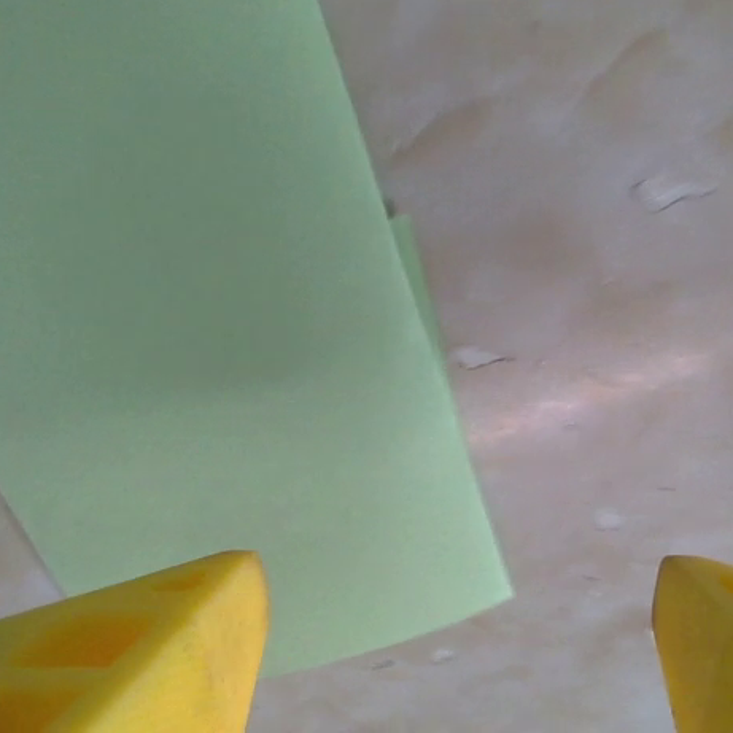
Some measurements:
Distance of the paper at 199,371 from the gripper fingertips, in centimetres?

7.2

